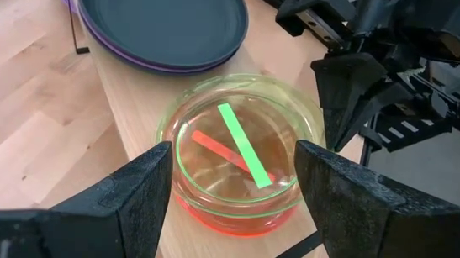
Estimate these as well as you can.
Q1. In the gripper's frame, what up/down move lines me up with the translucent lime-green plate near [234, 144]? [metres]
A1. down 0.083 metres

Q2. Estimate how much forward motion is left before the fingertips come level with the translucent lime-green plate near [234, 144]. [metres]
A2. 0.170 metres

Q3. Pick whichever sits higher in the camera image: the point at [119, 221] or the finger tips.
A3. the finger tips

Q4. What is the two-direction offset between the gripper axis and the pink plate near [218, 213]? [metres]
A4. left 0.004 metres, down 0.125 metres

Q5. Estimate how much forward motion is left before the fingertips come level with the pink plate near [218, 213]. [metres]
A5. 0.112 metres

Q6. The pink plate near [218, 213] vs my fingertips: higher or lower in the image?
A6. lower

